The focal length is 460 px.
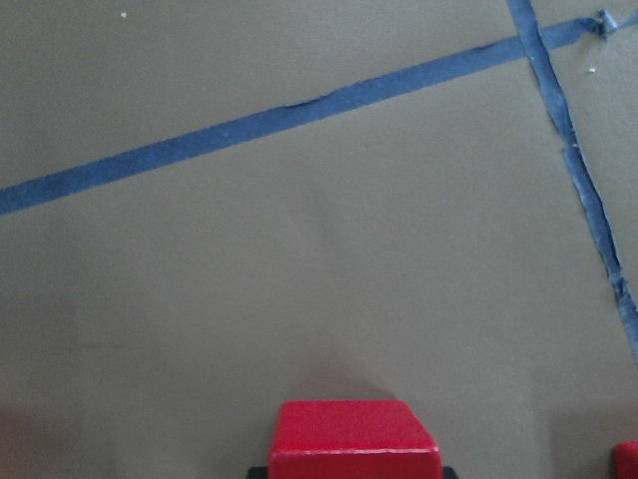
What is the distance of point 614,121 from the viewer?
19.7cm

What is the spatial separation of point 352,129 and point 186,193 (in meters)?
0.072

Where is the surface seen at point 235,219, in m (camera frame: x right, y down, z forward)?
(-0.034, -0.009, 0.186)

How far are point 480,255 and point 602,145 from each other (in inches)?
2.83

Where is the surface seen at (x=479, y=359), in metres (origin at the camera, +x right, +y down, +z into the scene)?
(0.065, 0.047, 0.187)

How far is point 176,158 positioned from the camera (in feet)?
0.614

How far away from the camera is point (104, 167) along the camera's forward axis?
18.5 cm

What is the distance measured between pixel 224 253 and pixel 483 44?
0.460 feet

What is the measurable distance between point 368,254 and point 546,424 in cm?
9.9

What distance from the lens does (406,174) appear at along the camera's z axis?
0.191 metres

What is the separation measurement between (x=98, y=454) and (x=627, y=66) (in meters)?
0.270

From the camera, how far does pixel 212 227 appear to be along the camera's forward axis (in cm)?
18.6

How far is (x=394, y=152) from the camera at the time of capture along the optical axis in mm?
192

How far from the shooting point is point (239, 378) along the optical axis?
18.1 cm

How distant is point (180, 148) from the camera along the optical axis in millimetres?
187

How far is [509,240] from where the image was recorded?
19.1 centimetres

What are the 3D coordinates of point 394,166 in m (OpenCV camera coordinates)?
(0.031, -0.031, 0.191)

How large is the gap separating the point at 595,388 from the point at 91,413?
0.200m
